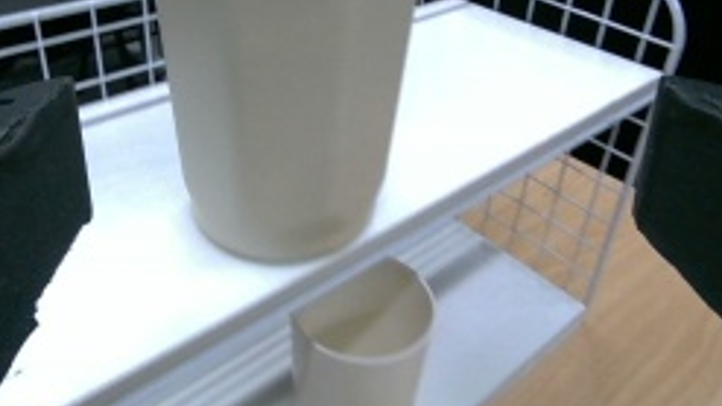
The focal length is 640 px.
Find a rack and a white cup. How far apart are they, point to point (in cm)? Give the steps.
Rack: at (144, 389), depth: about 18.5 cm
White cup: at (358, 328), depth: about 35.4 cm
Difference in the image plane: about 8.1 cm
Depth difference = 35.4 - 18.5 = 16.9 cm
Total distance = sqrt(difference in the image plane^2 + depth difference^2) = sqrt(8.1^2 + 16.9^2) = 18.7 cm
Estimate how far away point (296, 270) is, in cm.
21.4
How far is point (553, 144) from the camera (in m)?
0.297
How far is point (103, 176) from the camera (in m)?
0.256
